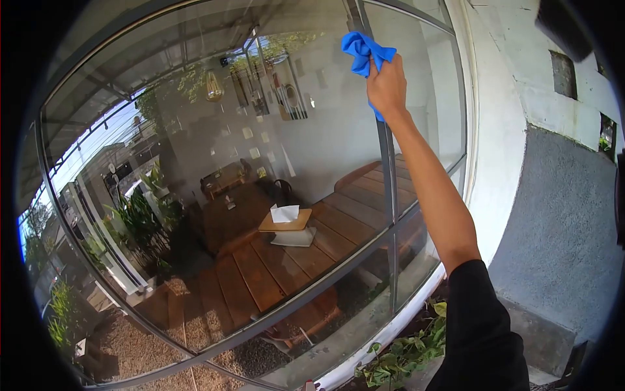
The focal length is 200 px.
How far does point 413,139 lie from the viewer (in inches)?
11.11

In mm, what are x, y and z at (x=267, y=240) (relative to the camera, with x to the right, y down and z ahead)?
(-246, 179, 817)

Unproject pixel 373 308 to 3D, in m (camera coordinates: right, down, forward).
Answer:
(0.245, 0.557, 0.877)

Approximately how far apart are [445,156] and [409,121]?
714 mm

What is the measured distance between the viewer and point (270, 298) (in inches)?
22.44

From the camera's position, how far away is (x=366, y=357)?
0.822 m

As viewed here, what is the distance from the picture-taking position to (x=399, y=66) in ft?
0.909

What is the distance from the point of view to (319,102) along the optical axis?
184.9 cm

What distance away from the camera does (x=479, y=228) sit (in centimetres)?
102.9

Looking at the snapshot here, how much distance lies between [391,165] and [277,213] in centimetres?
46.6

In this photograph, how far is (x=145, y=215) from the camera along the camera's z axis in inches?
96.04

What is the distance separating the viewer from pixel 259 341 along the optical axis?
1527 mm

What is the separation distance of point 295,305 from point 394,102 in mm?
440

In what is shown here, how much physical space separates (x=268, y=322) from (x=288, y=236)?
40.4 cm

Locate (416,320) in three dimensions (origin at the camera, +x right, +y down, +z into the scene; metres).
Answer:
(0.646, 0.862, 1.108)

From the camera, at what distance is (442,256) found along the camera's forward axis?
26.8cm
